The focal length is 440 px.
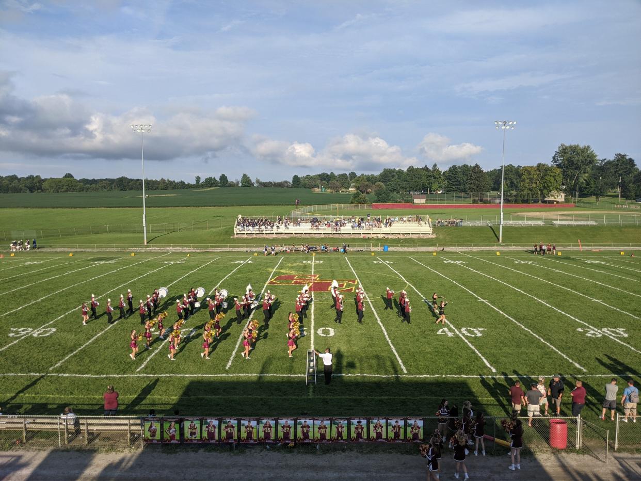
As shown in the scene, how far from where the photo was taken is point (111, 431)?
11281mm

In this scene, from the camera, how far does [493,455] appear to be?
10633 mm

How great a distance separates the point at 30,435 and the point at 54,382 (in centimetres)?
367

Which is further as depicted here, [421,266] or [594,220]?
[594,220]

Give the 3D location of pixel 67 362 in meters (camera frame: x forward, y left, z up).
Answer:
(16.39, 9.38, -4.53)

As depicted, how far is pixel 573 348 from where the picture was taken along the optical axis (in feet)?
57.1

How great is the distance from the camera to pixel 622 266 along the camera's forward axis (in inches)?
1395

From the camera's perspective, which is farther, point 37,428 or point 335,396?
point 335,396

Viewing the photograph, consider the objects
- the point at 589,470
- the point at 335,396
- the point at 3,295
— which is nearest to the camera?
the point at 589,470

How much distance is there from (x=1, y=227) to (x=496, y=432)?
85047mm

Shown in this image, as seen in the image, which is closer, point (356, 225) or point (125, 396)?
point (125, 396)

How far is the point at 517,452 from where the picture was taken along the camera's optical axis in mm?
9953

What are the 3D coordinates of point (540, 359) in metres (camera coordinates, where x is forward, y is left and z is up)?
(16.39, -8.15, -4.44)

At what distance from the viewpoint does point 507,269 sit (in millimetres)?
34031

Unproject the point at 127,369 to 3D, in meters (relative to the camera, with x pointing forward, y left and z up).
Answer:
(15.78, 6.89, -4.62)

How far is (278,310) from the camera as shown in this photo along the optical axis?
22672mm

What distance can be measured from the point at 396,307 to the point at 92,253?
114 ft

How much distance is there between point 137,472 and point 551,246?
42.4 m

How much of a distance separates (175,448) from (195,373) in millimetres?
4532

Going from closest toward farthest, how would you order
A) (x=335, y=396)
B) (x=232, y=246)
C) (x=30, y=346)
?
(x=335, y=396) → (x=30, y=346) → (x=232, y=246)

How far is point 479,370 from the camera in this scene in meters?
15.5

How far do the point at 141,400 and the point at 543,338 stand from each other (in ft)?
51.5

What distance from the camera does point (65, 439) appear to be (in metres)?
10.9
